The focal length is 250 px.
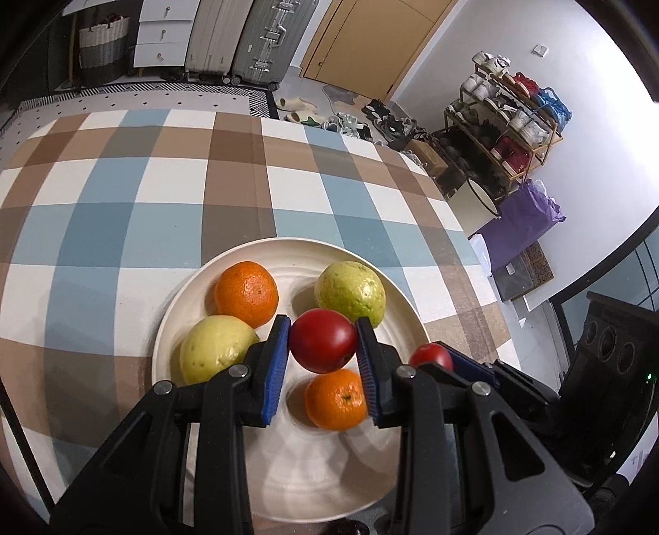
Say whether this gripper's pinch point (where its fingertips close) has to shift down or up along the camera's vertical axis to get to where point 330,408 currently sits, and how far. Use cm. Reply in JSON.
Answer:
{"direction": "down", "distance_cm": 4.9}

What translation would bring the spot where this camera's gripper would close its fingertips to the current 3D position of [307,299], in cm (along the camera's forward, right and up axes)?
(5.8, -1.1, 0.3)

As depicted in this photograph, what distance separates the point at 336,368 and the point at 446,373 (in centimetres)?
5.8

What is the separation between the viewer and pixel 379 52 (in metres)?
1.590

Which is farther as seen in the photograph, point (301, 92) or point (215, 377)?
point (301, 92)

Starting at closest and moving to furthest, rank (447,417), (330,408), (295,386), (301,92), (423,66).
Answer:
(447,417)
(330,408)
(295,386)
(301,92)
(423,66)

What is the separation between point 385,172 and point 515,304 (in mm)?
1410

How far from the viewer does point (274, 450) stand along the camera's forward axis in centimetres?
12.1

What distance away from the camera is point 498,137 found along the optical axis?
3.546 ft

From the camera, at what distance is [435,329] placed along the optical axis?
234 millimetres

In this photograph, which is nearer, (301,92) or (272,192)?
(272,192)

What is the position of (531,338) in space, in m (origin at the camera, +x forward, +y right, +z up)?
(1.145, 1.335, -0.518)

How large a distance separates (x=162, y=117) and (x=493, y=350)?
1.710ft

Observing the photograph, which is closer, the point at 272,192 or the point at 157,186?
the point at 157,186

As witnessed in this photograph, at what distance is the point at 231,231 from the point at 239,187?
54 mm

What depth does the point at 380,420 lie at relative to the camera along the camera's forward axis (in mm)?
66

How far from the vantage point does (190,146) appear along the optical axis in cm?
23.1

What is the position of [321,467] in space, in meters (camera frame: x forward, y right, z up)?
(0.124, -0.001, -0.138)

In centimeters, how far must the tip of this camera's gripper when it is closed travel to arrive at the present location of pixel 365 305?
3.8

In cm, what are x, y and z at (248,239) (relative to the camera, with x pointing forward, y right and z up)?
(20.2, -6.0, 1.4)

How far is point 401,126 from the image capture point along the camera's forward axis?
1.555m

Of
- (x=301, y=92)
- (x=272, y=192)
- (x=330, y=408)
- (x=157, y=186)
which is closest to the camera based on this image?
(x=330, y=408)

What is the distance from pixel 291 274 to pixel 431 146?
64.67 inches

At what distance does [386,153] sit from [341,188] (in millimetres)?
172

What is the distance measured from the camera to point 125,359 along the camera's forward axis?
0.372ft

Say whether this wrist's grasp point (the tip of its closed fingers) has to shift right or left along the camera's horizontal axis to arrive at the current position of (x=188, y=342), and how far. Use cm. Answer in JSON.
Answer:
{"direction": "left", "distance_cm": 6.3}

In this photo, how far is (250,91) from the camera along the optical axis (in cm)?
123.1
